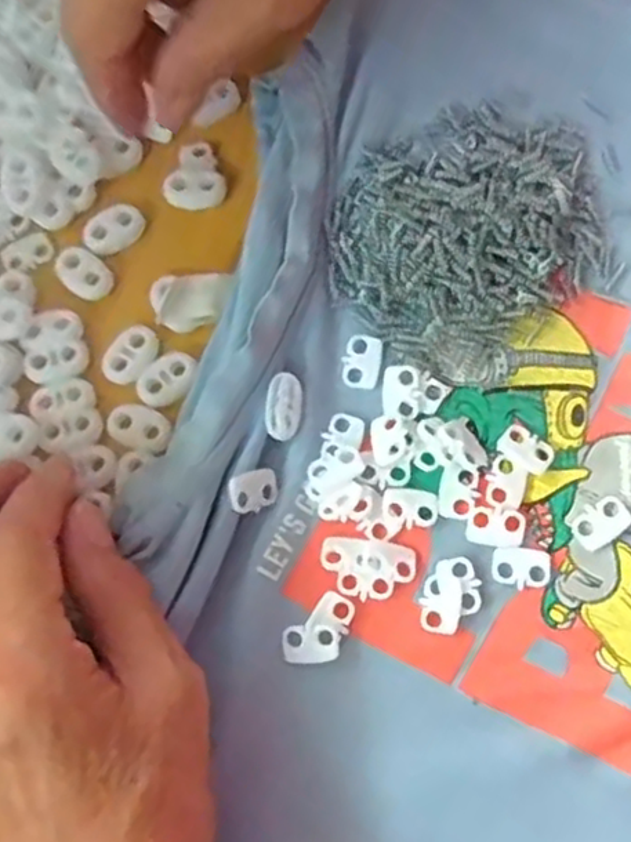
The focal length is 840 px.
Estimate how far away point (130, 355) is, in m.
0.29
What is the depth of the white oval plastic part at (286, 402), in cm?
28.5
